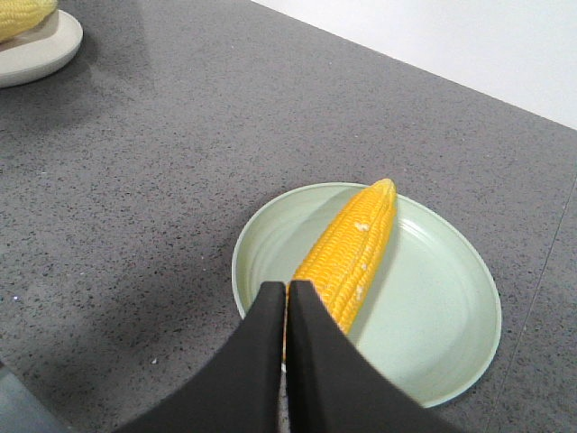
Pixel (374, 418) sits 7 cm from the camera.
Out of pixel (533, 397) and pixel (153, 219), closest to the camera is pixel (533, 397).
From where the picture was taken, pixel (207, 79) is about 55 cm away.
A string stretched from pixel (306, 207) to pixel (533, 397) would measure 21 cm.
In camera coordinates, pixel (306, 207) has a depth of 39 cm.
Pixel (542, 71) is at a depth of 55 cm.
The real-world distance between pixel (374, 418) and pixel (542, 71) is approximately 60 cm.
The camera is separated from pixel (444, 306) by 34 cm.
